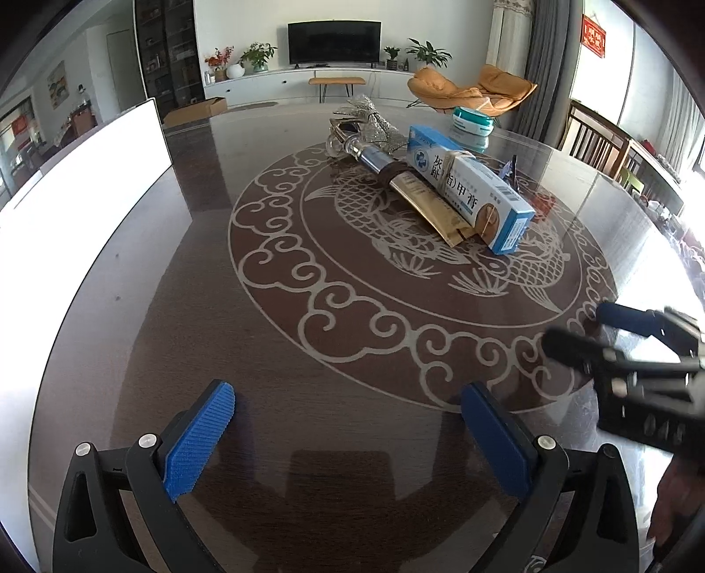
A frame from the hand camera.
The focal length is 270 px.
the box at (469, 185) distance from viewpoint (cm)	18
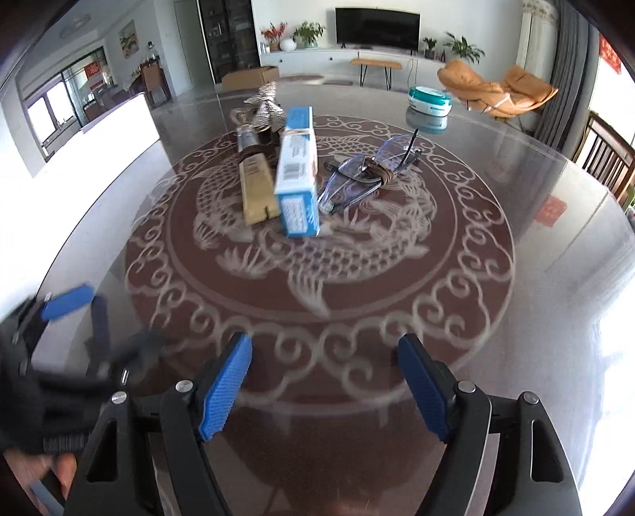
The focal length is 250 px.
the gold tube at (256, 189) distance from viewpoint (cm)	19
